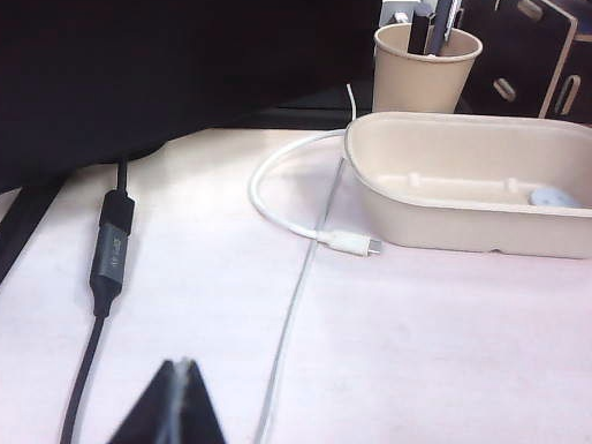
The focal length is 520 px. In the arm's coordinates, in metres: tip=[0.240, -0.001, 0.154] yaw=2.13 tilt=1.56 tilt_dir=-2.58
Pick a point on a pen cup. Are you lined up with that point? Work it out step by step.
Pen cup: at (424, 66)
Spot straight below the gripper: below the picture
Offset right in the picture ≈ 0.141 m
Offset up in the picture ≈ 0.295 m
Picture right, in the arm's axes = (cos(yaw), sin(yaw)) = (cos(2.13), sin(2.13)) = (-0.531, 0.848)
Picture up, in the arm's axes = (-sin(yaw), cos(yaw)) = (-0.848, -0.531)
Move = offset right · picture right + offset up · picture up = 0.141 · (-0.531, 0.848) + 0.295 · (-0.848, -0.531) = (-0.325, -0.037) m
Target = tip + move = (0.240, -0.001) + (-0.325, -0.037) = (-0.085, -0.038) m
Distance to move = √((-0.325)² + (-0.037)²) = 0.327 m
Lined up (within 0.02 m)? 0.327 ≥ 0.02, so no
